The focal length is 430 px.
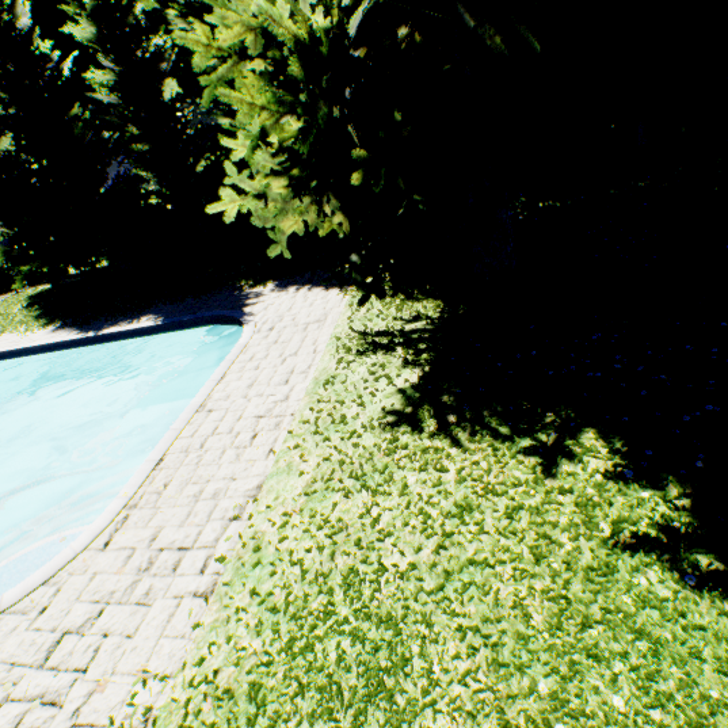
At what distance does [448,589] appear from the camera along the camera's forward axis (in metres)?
4.62

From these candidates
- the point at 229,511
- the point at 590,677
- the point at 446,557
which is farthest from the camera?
the point at 229,511

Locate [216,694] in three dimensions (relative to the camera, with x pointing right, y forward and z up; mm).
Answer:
(-1426, 4243, -3187)

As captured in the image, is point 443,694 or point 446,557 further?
point 446,557

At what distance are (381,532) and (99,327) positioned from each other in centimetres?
1473

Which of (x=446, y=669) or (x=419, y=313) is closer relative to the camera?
(x=446, y=669)

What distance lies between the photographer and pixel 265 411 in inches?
329

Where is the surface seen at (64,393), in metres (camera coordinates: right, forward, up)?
(-11.71, 16.99, -1.16)

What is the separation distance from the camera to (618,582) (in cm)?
416

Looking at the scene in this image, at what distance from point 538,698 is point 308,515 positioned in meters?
3.26

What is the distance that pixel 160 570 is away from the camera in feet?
19.0

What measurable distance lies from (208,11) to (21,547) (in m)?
18.6

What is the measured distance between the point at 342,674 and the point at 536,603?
1.99 metres

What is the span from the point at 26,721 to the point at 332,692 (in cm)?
332

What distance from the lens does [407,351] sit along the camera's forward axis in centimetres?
881

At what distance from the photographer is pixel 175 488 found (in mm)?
7104

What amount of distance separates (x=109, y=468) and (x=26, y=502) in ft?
7.53

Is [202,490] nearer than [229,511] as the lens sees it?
No

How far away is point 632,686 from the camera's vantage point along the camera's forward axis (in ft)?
11.8

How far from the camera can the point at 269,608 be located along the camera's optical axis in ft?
16.1

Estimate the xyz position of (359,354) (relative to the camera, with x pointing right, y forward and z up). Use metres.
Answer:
(-0.09, 9.26, 0.21)

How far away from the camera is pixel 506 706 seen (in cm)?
364

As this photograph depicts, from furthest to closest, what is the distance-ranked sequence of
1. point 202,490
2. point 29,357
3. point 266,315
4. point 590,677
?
point 29,357
point 266,315
point 202,490
point 590,677
